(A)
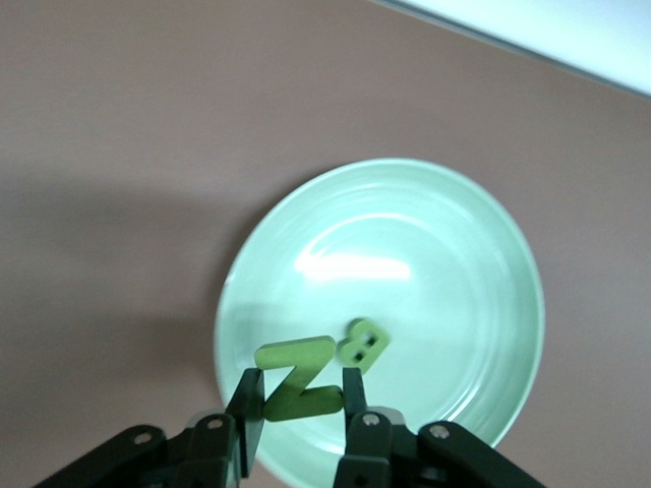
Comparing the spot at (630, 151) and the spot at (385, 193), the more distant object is the spot at (630, 151).
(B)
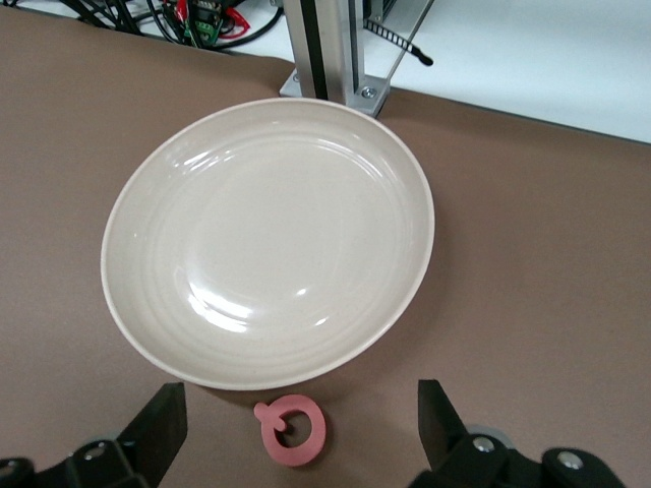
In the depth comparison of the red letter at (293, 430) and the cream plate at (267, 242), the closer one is the red letter.
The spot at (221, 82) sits 0.337 meters from the camera.
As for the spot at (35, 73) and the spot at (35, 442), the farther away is the spot at (35, 73).
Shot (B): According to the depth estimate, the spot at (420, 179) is 0.233 meters from the camera.
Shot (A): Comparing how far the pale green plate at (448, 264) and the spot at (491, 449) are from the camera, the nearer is the spot at (491, 449).
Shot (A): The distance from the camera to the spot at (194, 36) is 0.211 meters.
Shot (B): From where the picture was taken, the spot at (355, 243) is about 0.243 meters away.
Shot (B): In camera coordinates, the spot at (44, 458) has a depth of 0.207 meters.
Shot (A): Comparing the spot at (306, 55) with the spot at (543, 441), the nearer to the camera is the spot at (306, 55).
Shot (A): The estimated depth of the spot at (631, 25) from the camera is 0.290 meters.
